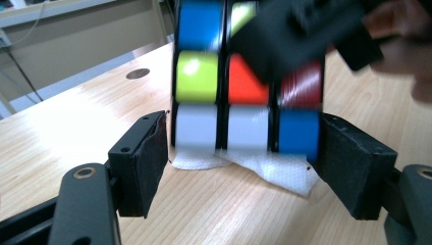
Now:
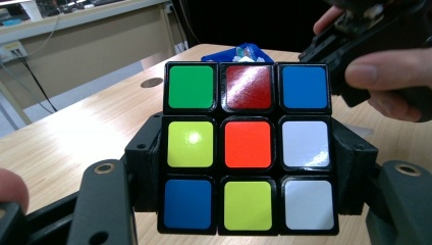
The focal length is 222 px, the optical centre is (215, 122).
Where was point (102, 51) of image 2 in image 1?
[91, 41]
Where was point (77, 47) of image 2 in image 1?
[65, 37]
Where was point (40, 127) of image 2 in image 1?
[17, 120]
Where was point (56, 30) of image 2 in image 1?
[42, 18]
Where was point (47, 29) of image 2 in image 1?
[32, 17]
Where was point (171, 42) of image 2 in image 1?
[163, 32]
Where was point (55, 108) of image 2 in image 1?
[42, 100]
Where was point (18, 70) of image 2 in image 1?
[2, 61]
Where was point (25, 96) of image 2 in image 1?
[11, 88]
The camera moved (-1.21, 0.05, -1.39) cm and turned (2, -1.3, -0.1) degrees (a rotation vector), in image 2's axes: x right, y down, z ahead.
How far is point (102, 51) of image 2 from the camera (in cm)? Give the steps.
Same point in image 1: (91, 41)
Lens distortion: small
With the camera's turn undone = (91, 41) rotated by (-2, 1.3, 0.1) degrees = (99, 50)
Disparity in x = 99 − 102 = -3 px, too small to triangulate
Depth by eye ≈ 149.0 cm
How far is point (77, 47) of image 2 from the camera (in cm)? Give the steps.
Same point in image 1: (65, 37)
Lens distortion: small
With the camera's turn undone = (65, 37) rotated by (-2, 1.3, 0.1) degrees = (74, 47)
Disparity in x = 74 − 77 = -3 px, too small to triangulate
Depth by eye ≈ 137.1 cm
